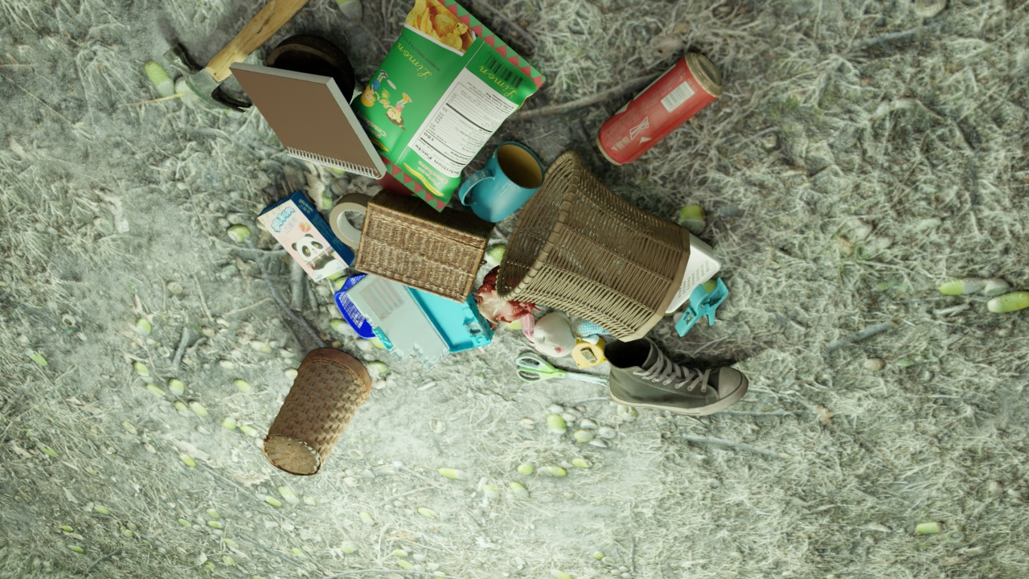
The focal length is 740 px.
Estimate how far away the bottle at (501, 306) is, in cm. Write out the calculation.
Edges: (482, 281), (533, 334)
Physical span across the view: about 11.8 cm
Span in the image = sqrt((533 - 482)^2 + (334 - 281)^2) = 74 px
Distance = focal length * physical span / span in the image = 740 * 11.8 / 74 = 118.0 cm
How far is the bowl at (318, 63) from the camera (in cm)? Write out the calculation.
Edges: (271, 50), (354, 88)
Physical span across the view: about 12.8 cm
Span in the image = sqrt((354 - 271)^2 + (88 - 50)^2) = 91 px
Distance = focal length * physical span / span in the image = 740 * 12.8 / 91 = 104.1 cm
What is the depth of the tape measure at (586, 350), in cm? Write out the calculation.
Edges: (571, 352), (603, 352)
Physical span across the view: about 5.7 cm
Span in the image = 603 - 571 = 32 px
Distance = focal length * physical span / span in the image = 740 * 5.7 / 32 = 131.8 cm
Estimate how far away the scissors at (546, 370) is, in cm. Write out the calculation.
Edges: (516, 373), (606, 379)
Physical span across the view: about 16.6 cm
Span in the image = sqrt((606 - 516)^2 + (379 - 373)^2) = 90 px
Distance = focal length * physical span / span in the image = 740 * 16.6 / 90 = 136.5 cm
